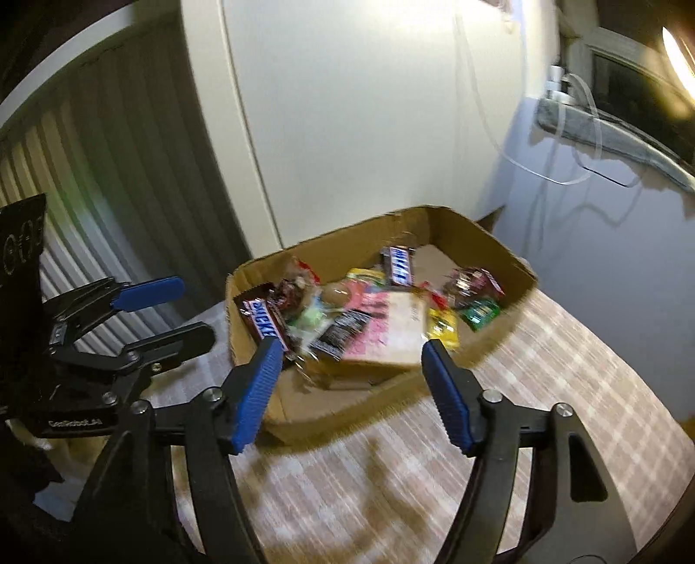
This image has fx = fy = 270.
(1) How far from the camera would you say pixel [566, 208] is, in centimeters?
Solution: 48.6
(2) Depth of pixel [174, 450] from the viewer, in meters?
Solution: 0.170
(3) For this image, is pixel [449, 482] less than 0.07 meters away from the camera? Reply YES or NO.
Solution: NO
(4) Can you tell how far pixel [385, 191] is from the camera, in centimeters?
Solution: 39.0
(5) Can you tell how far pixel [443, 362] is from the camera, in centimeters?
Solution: 9.1
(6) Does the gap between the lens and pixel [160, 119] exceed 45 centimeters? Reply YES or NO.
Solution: NO
